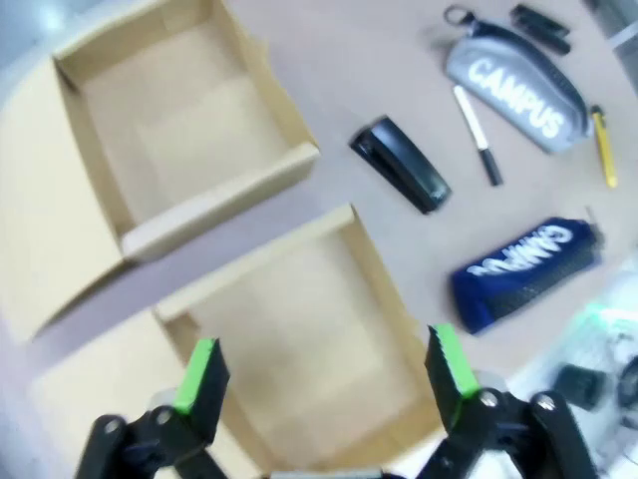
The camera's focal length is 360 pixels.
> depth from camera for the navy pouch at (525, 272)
0.350 m.
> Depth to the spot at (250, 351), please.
0.357 m.
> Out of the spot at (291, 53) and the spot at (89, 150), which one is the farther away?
The spot at (291, 53).
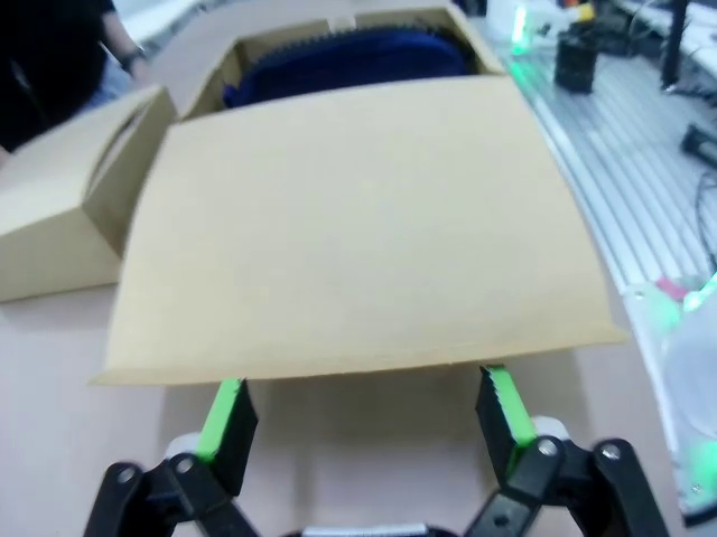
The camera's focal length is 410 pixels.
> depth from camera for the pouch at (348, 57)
0.280 m.
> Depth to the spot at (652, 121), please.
0.544 m.
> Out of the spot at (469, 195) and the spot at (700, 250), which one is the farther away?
The spot at (700, 250).
